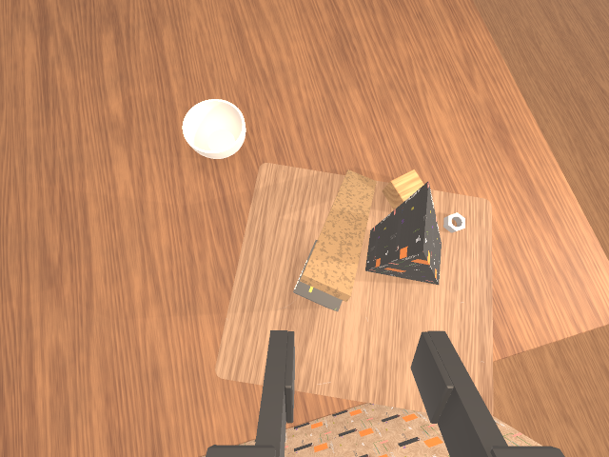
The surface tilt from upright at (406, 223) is 0°.
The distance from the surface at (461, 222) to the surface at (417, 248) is 23.0 cm.
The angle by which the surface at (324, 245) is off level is 36°.
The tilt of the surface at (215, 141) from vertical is 90°.
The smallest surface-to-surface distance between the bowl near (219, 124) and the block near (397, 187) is 22.4 cm.
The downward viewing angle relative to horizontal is 76°.
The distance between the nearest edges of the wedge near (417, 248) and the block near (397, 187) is 3.4 cm.
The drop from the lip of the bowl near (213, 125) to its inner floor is 4.2 cm.
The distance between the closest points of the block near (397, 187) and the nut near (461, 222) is 4.7 cm.
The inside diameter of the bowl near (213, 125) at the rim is 8.3 cm.
